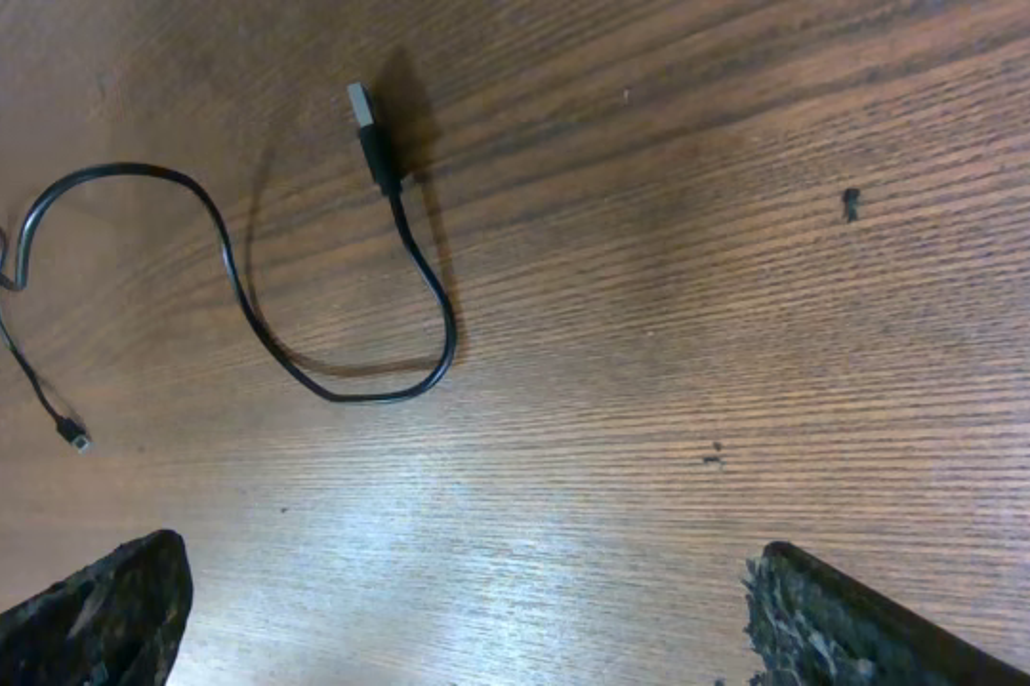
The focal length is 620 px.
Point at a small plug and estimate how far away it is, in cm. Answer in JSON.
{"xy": [374, 140], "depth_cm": 18.6}
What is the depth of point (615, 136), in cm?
15.4
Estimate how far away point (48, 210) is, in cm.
33.5
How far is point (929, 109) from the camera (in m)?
0.119
